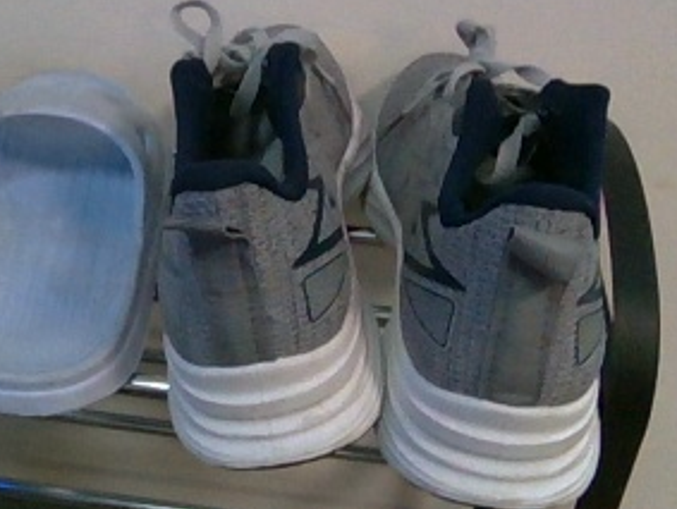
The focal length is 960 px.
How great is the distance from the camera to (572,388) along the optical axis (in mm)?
314

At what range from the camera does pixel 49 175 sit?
45.5cm

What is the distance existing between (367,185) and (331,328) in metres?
0.131

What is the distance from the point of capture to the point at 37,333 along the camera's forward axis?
0.382 metres

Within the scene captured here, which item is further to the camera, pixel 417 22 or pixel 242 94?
pixel 417 22

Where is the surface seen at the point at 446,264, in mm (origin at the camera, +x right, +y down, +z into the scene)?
(34, 3, 319)

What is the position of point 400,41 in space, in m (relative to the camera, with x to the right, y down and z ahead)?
(0.031, -0.109, 0.486)

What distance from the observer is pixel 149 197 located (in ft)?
1.375

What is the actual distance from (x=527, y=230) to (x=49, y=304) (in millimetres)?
208

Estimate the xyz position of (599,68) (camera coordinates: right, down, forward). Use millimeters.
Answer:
(131, -95, 492)

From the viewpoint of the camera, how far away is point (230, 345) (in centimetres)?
32.5

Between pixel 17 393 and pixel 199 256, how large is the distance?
4.13 inches

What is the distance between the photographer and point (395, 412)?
13.61 inches

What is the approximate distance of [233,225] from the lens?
30.5cm

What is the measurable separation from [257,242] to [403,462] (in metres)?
0.098

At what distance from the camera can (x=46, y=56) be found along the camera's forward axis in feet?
1.641

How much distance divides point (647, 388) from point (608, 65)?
0.735 feet

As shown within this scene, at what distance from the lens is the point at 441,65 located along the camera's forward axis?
47.1 cm

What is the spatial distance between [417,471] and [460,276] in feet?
0.245
